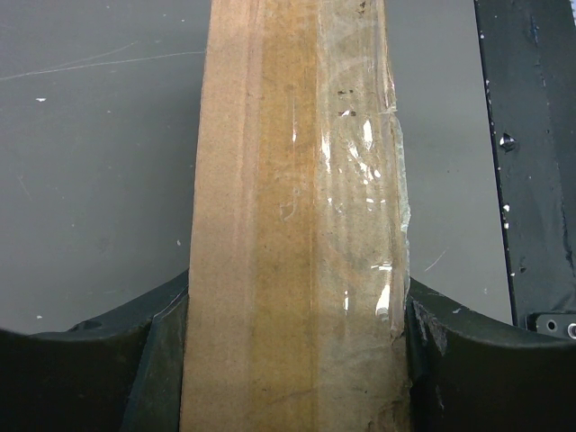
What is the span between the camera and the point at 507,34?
1.217 ft

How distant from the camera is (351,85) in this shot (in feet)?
0.357

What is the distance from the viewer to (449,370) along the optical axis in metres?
0.068

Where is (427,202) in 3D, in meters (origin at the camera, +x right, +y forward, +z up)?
(0.121, 0.315, 0.013)

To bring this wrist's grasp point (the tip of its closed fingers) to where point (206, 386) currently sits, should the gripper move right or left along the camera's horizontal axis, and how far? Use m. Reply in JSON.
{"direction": "left", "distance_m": 0.023}

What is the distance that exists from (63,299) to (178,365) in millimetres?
210

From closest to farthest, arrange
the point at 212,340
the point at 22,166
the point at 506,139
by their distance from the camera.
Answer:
1. the point at 212,340
2. the point at 22,166
3. the point at 506,139

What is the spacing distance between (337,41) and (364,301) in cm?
8.1

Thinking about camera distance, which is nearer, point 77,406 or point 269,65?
point 77,406

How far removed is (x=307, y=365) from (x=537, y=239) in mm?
322

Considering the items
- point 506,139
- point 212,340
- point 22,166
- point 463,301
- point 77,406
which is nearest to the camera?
point 77,406

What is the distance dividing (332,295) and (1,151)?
299 millimetres

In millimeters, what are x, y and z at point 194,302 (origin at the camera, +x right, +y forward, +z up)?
(-27, 95, -23)

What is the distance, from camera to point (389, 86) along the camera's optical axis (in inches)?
4.35

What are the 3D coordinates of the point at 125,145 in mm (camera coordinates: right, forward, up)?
(-135, 283, 58)

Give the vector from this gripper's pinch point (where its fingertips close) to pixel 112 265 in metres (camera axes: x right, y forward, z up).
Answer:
(-0.135, 0.112, -0.018)

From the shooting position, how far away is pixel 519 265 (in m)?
0.314

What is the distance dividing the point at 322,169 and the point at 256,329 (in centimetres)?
4.8

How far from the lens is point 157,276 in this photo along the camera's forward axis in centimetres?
26.5

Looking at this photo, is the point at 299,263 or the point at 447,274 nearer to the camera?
the point at 299,263

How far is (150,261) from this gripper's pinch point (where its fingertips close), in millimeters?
161

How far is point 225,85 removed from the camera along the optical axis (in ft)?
0.358

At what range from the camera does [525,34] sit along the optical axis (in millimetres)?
374

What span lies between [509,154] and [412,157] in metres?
0.102

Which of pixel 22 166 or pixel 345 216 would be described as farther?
pixel 22 166

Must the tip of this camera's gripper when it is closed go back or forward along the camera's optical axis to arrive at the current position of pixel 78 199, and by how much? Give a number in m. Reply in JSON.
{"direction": "forward", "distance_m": 0.119}

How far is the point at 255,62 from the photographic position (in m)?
0.110
